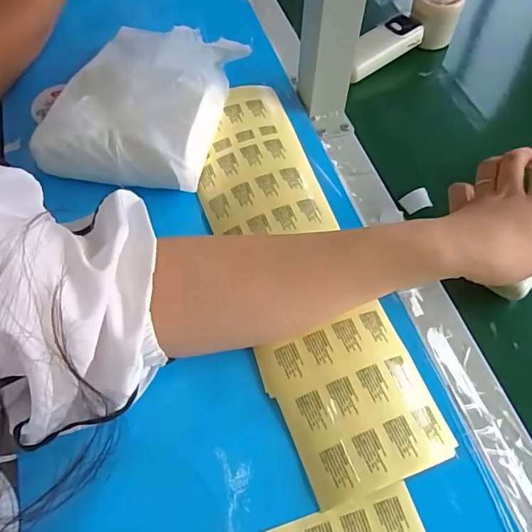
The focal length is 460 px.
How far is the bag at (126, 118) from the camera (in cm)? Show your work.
Opposite edges: (38, 167), (249, 47)
Real size ≈ 22.1 cm
Size in pixels = √((249 − 38)² + (167 − 47)²) = 243 px
Distance from the camera = focal length × real size / size in pixels = 460 × 22.1 / 243 = 41.8 cm
